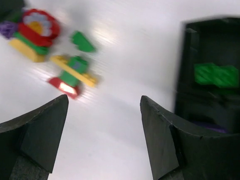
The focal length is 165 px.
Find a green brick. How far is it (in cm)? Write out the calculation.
Pixel: (216, 74)
Edges: (215, 85), (217, 65)
Apparent size = sqrt((217 - 215)^2 + (85 - 65)^2) = 20 px
Physical size ≈ 3.6 cm
Depth = focal length * physical size / apparent size = 165 * 3.6 / 20 = 29.7 cm
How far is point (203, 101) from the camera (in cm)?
24.8
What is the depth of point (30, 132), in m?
0.082
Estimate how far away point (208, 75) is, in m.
0.286
